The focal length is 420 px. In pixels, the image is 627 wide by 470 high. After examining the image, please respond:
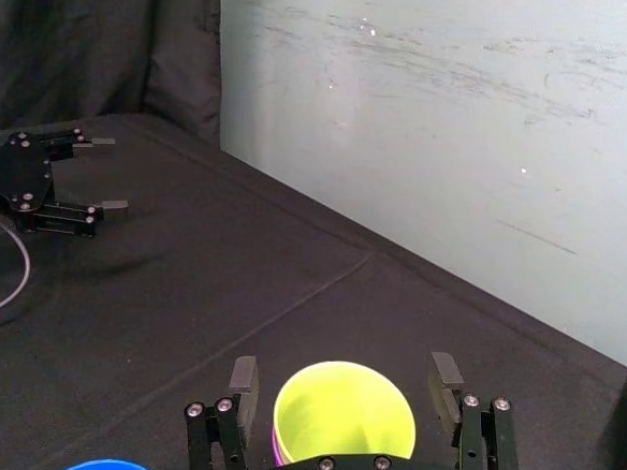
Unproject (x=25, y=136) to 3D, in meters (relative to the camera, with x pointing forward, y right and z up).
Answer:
(0.345, -0.236, 0.080)

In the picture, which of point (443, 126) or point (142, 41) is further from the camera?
point (142, 41)

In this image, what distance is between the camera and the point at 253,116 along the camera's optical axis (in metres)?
1.050

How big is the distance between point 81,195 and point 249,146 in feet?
2.044

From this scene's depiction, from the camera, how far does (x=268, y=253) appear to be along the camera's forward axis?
454 millimetres

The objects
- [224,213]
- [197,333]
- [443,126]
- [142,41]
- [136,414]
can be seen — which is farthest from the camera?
[142,41]

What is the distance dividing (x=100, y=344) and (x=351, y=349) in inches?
7.84

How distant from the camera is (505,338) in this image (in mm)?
375

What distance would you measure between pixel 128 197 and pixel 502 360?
1.487 feet

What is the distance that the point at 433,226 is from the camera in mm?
764

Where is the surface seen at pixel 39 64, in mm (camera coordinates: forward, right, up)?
(667, -433, 269)

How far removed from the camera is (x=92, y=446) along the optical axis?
0.260 m

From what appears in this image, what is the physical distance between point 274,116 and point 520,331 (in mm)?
762

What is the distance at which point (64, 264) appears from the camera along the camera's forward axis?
0.407m

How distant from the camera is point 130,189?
1.790 ft

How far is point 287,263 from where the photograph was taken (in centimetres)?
44.3

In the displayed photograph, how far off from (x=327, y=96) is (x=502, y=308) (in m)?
0.587

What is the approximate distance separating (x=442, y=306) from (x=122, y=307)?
11.51 inches

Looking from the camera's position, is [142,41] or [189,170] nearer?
[189,170]

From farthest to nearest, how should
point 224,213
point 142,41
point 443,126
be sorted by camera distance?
point 142,41
point 443,126
point 224,213

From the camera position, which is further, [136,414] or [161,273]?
[161,273]

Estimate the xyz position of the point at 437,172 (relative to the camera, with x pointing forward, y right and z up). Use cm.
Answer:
(72.2, 21.2, 10.7)

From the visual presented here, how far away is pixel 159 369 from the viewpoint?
31.4cm
